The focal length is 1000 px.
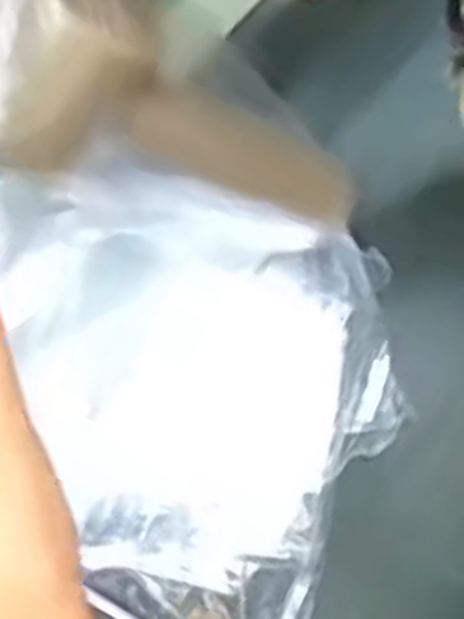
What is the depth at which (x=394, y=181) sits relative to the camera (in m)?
0.47

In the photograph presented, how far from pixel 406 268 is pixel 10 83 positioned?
225mm

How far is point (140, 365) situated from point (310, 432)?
0.08 m

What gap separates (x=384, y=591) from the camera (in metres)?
0.42

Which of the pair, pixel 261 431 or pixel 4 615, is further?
pixel 261 431

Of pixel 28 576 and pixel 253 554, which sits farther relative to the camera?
pixel 253 554

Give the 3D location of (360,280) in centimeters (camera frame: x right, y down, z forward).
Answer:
(5.8, -1.3, 45.0)

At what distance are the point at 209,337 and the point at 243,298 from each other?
0.02 m

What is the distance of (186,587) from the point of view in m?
0.43

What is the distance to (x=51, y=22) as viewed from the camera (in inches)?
11.16

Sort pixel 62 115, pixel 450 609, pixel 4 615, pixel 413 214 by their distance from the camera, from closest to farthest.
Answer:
pixel 4 615 < pixel 62 115 < pixel 450 609 < pixel 413 214

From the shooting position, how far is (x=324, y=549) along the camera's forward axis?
1.394 ft

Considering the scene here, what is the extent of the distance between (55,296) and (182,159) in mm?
131

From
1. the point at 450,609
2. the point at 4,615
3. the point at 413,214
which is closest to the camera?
the point at 4,615

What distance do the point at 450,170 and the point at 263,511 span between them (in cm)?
18.1

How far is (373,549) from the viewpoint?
42.4cm

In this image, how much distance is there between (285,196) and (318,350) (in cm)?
9.7

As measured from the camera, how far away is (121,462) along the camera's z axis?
447 mm

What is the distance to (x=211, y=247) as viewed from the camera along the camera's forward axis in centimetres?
46.2

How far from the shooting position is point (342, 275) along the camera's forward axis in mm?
452

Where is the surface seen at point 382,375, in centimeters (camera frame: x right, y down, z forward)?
(6.5, 2.9, 43.2)

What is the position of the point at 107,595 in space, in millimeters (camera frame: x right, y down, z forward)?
(-53, 122, 432)
